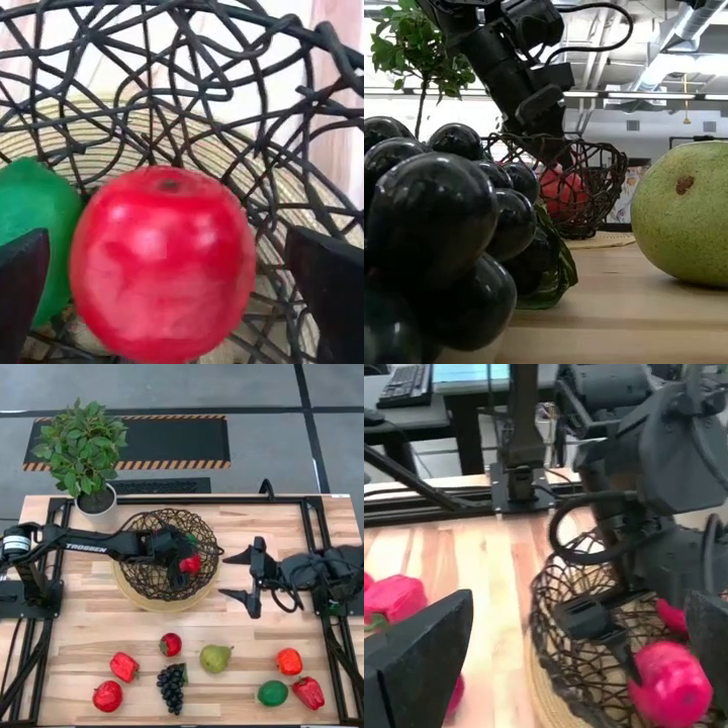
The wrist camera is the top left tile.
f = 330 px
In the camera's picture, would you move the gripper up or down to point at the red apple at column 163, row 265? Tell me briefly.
I'd say down.
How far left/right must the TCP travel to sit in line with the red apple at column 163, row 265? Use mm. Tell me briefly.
1 mm left.
